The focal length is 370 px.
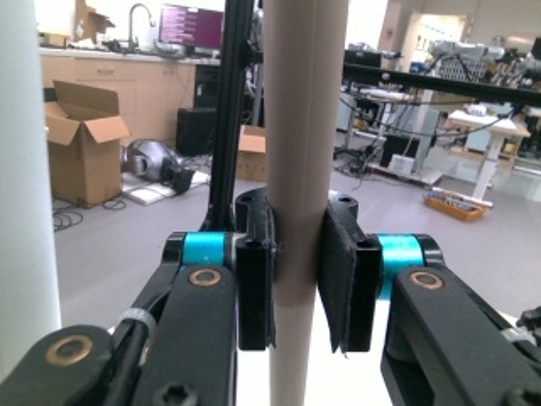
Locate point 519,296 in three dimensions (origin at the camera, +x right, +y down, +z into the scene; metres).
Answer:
(1.221, 0.460, 1.831)

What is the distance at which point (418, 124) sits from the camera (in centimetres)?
345.0

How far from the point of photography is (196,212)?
2251 millimetres

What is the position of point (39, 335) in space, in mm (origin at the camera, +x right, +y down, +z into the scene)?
(-71, 41, 110)

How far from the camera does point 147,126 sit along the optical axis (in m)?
3.042

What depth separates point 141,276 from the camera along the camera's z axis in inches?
62.54

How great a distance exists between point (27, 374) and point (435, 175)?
3891 millimetres

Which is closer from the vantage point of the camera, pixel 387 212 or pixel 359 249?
pixel 359 249

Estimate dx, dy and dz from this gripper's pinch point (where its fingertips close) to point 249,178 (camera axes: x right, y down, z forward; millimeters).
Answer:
(-174, -200, 2770)

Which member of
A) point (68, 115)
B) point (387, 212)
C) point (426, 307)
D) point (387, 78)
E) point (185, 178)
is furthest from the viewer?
point (387, 212)

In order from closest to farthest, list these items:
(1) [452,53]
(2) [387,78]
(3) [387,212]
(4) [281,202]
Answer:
(4) [281,202] → (2) [387,78] → (3) [387,212] → (1) [452,53]

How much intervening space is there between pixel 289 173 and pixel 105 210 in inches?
88.31

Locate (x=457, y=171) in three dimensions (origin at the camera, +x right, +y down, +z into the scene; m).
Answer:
(1.925, -0.324, 3.847)

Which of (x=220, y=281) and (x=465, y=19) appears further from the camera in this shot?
(x=465, y=19)

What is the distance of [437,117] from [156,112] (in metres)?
2.542

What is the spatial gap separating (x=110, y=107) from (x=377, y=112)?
13.235ft

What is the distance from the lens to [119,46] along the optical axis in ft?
9.226

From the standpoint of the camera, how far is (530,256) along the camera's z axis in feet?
7.518

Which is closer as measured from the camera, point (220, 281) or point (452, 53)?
point (220, 281)

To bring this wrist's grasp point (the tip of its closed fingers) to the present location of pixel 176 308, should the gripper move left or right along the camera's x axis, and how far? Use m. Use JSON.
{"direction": "left", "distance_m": 0.021}

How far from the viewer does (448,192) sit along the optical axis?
3.102 meters

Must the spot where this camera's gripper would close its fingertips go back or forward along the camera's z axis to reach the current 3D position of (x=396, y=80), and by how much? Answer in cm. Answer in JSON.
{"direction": "forward", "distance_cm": 100.1}

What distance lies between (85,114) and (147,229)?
82.6cm

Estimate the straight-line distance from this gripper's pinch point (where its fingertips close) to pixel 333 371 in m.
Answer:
0.428

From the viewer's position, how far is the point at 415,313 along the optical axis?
0.206 feet

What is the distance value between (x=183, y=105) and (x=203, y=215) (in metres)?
1.555

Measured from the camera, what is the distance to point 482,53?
9.185ft
